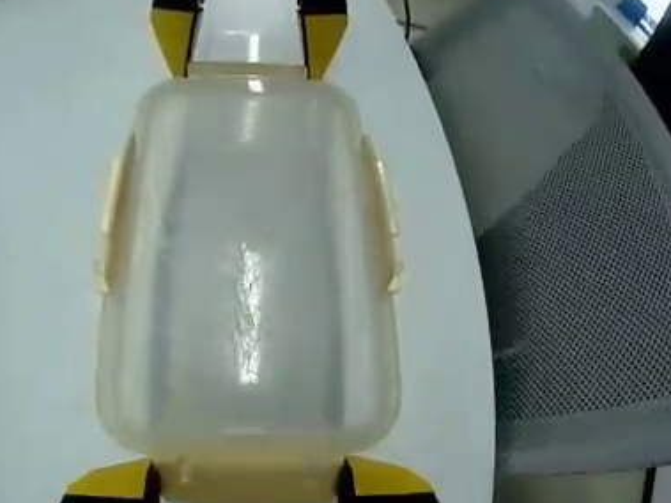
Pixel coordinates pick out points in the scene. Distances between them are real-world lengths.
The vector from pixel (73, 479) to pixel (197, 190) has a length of 18.1 centimeters.
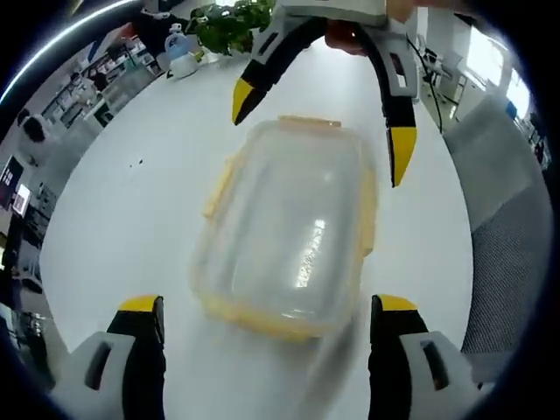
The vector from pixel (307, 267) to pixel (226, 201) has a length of 12.0 centimeters.
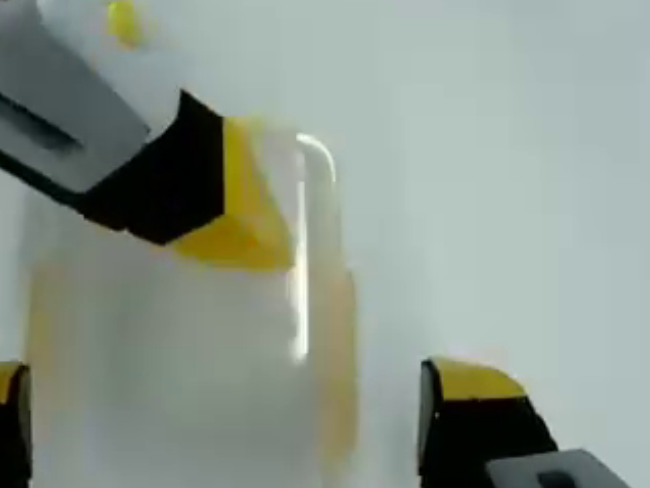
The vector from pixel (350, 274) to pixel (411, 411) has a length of 7.4 centimeters.
